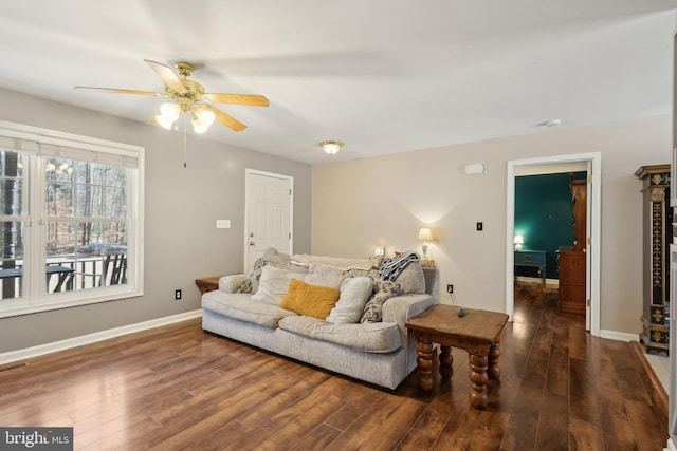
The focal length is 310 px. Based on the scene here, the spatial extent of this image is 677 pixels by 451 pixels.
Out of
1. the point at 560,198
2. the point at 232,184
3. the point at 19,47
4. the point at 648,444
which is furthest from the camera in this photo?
the point at 560,198

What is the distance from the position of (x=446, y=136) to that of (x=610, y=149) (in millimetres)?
1774

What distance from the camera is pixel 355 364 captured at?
7.98 ft

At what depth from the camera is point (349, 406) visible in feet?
7.04

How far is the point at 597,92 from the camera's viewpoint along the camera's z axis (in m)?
2.79

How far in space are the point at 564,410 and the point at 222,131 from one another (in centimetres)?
428

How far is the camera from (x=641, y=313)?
3.38 metres

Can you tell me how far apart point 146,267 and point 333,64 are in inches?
122

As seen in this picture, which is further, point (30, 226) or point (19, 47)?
point (30, 226)

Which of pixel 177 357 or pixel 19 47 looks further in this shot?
pixel 177 357

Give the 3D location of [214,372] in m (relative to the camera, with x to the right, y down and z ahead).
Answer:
(-1.04, 1.23, 2.63)

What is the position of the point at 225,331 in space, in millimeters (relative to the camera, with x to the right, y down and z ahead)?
(-1198, 1125, 3350)

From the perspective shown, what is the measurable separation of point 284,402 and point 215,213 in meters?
2.97

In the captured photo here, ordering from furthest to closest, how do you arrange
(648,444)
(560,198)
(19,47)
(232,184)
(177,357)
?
(560,198) → (232,184) → (177,357) → (19,47) → (648,444)

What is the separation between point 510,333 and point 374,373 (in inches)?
84.4

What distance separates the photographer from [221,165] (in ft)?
14.7

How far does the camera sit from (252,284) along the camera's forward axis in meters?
3.62

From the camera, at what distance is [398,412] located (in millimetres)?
2070

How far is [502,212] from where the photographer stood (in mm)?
4156

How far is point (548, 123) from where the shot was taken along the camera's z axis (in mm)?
3574

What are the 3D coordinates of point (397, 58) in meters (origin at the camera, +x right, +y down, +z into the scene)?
(0.42, -1.21, 2.28)

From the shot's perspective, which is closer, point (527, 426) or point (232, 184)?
point (527, 426)

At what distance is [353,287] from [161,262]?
8.36 feet
